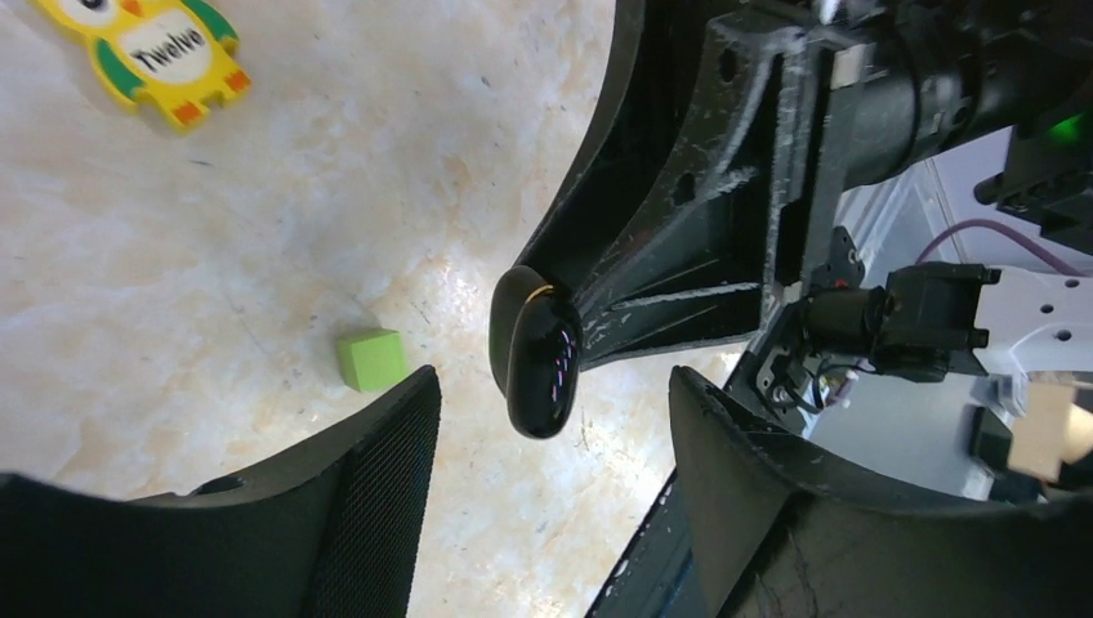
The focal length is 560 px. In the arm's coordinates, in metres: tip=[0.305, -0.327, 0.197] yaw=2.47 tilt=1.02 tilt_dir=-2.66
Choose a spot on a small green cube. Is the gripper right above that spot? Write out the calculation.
Small green cube: at (370, 350)
Spot straight below the gripper: (507, 373)
Offset right in the image ~ -0.008 m
Offset up in the image ~ 0.001 m
Image right, in the arm's axes = (cos(yaw), sin(yaw)) = (cos(2.47), sin(2.47)) = (-0.783, 0.622)
Image up, in the arm's axes = (-sin(yaw), cos(yaw)) = (-0.622, -0.783)
Move = offset right * image right + offset up * image up = -0.008 * (-0.783, 0.622) + 0.001 * (-0.622, -0.783) = (0.006, -0.006) m
New position = tip + move = (0.305, -0.327) + (0.006, -0.006) = (0.311, -0.333) m
Distance to move = sqrt(0.006**2 + (-0.006)**2) = 0.008 m
Lined up (within 0.02 m)? 0.008 < 0.02, so yes
